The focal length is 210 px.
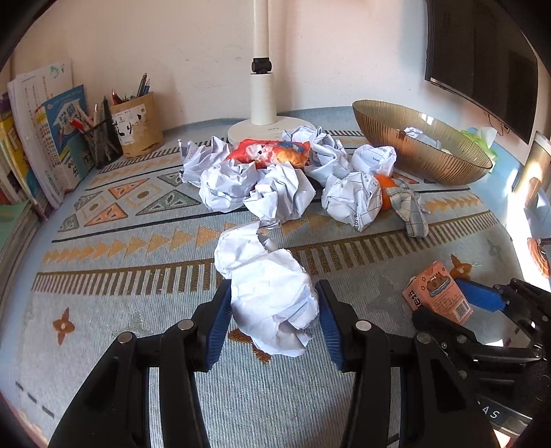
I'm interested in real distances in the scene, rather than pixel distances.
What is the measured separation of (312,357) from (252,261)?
0.264 ft

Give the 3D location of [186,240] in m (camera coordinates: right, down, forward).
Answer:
(-0.082, 0.010, 0.190)

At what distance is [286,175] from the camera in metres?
0.174

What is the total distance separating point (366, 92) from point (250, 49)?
0.288 meters

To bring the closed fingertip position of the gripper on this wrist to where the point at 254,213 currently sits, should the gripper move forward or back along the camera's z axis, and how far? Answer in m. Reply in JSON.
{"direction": "forward", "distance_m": 0.033}

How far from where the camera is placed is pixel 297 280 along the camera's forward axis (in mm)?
85

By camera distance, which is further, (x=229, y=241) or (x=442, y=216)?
(x=442, y=216)

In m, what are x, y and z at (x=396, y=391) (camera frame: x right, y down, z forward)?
(0.082, 0.107, 0.091)

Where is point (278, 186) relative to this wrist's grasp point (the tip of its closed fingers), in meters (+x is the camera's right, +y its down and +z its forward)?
(0.005, -0.070, 0.040)

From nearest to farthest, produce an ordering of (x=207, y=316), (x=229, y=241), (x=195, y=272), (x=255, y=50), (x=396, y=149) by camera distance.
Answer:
(x=207, y=316)
(x=229, y=241)
(x=195, y=272)
(x=396, y=149)
(x=255, y=50)

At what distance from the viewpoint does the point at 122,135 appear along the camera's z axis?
0.304m

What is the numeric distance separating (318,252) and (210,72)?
0.412m

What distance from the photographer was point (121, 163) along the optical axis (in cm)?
34.0

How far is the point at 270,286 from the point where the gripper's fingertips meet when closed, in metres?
0.045

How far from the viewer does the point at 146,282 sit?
0.514 ft

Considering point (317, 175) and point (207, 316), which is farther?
point (317, 175)

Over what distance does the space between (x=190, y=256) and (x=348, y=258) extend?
13.7cm

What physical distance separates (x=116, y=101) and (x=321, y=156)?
392 mm

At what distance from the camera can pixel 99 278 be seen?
0.156 metres

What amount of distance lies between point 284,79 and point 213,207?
35.6cm

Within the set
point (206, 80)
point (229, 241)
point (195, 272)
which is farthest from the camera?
point (206, 80)

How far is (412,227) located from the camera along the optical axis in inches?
6.96

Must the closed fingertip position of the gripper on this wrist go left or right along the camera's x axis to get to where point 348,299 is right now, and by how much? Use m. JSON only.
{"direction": "right", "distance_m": 0.056}

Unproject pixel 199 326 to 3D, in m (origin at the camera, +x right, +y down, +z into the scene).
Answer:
(-0.029, 0.038, 0.074)

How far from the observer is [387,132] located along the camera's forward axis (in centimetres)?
21.8

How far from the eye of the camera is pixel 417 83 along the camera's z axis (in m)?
0.366

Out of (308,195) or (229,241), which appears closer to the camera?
(229,241)
